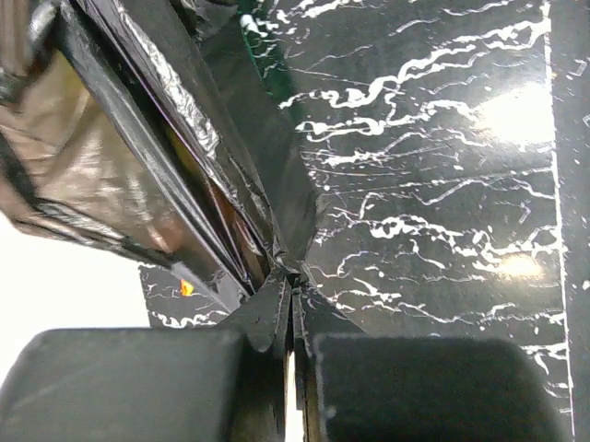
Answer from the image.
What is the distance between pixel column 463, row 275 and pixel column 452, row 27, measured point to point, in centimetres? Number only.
28.0

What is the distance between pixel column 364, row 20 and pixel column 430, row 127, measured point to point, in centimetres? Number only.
15.2

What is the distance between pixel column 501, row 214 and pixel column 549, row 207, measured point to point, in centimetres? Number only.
4.5

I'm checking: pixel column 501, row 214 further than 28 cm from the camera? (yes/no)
Yes

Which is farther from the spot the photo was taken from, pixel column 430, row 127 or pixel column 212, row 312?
pixel column 212, row 312

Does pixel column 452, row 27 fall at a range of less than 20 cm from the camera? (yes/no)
No

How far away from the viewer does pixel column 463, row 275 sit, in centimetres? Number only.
42.6

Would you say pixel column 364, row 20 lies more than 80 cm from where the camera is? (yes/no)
No

